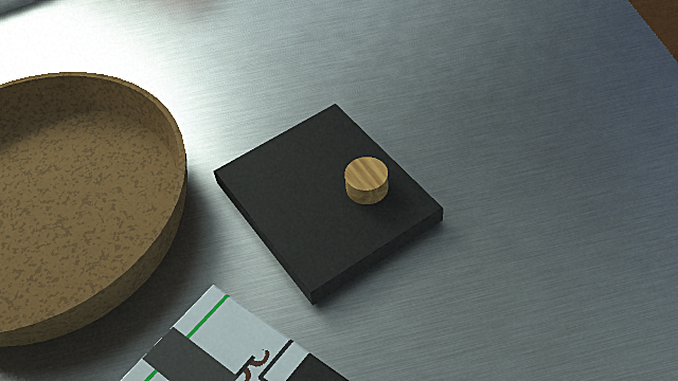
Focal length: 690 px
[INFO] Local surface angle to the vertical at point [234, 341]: 90 deg
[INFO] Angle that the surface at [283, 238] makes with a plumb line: 90 deg
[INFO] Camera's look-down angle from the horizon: 52 deg
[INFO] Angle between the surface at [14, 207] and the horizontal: 0 deg
